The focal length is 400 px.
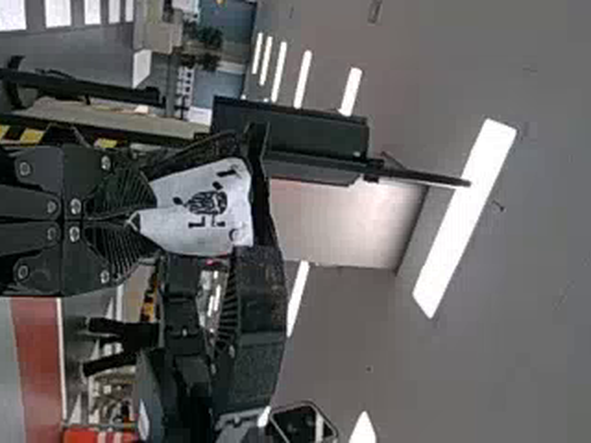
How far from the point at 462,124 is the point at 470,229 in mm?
671

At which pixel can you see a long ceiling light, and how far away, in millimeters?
[464, 216], 2387 millimeters

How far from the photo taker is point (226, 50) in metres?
11.016

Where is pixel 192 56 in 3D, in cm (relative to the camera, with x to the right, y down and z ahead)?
(-284.4, -459.0, 1091.0)

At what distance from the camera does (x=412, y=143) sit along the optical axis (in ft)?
10.000

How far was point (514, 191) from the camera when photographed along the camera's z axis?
204.6cm

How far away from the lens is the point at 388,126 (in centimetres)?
345.7

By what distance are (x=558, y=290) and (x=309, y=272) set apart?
3.275 metres

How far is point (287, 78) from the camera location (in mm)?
7300

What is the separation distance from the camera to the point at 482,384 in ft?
6.917

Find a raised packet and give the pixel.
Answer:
(205, 213)

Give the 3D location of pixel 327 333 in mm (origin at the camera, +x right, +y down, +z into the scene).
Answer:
(328, 1149, 4127)

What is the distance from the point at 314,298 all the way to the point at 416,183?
224.9 cm

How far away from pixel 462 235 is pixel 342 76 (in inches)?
117.87

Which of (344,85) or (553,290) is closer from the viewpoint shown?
(553,290)

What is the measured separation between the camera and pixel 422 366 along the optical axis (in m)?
2.619

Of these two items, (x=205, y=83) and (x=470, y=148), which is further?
(x=205, y=83)

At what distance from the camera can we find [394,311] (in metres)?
3.013
